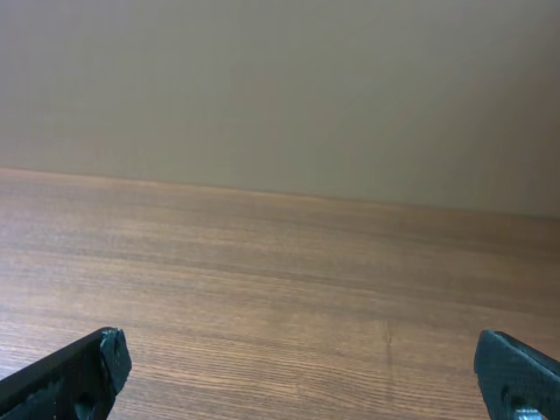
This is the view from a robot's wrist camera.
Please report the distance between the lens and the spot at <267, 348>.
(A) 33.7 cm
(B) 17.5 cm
A
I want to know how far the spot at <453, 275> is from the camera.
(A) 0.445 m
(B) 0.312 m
A
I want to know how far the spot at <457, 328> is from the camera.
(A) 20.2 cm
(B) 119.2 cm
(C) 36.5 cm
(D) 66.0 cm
C
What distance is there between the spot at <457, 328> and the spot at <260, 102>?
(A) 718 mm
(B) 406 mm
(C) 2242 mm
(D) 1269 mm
B
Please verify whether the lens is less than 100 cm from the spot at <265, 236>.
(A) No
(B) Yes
B
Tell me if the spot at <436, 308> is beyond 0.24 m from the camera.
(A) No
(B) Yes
B
